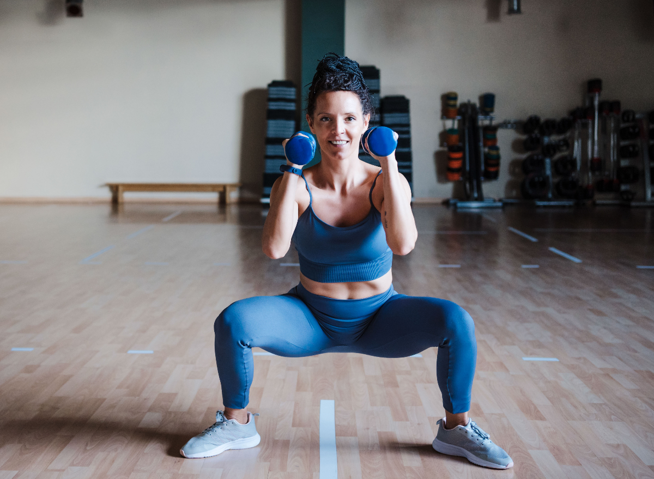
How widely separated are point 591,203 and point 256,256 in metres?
6.17

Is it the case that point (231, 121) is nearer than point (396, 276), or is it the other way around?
point (396, 276)

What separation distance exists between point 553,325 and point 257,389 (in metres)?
1.57

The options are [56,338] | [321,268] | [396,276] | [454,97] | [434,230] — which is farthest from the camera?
[454,97]

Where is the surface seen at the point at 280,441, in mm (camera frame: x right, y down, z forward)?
(-139, 610, 1707)

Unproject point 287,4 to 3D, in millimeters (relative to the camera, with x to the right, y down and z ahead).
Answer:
(-585, -3485, 8352)

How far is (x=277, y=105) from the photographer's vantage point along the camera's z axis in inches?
322

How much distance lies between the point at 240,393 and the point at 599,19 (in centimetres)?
877

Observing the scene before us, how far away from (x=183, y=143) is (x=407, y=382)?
284 inches

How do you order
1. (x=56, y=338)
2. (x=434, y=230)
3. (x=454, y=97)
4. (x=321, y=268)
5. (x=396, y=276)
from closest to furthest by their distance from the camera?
(x=321, y=268)
(x=56, y=338)
(x=396, y=276)
(x=434, y=230)
(x=454, y=97)

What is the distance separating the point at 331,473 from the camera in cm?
153

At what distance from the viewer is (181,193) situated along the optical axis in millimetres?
8859

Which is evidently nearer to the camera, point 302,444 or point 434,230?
point 302,444

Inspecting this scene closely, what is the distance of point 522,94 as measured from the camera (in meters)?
8.50

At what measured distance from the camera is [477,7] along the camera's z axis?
834 cm

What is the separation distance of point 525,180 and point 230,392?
25.2ft

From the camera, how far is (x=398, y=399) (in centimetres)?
199

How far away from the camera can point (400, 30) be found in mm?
8398

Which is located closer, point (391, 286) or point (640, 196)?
point (391, 286)

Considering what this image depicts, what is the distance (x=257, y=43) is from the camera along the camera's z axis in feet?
27.7

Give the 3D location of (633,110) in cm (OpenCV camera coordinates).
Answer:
(459, -194, 845)

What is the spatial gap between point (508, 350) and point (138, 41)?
25.5 ft

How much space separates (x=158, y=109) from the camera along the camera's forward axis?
8539mm
